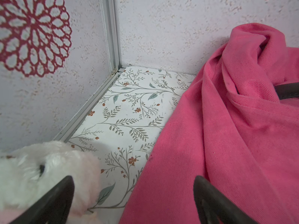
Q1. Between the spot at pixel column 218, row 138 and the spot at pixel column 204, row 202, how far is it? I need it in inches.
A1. 5.1

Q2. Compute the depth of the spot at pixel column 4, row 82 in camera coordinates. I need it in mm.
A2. 167

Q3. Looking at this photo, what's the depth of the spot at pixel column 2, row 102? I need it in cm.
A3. 16.9

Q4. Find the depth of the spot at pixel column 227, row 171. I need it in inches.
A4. 6.8

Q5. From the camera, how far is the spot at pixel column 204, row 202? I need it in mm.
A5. 86

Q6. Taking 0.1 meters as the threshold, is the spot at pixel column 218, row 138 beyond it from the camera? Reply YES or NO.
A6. YES

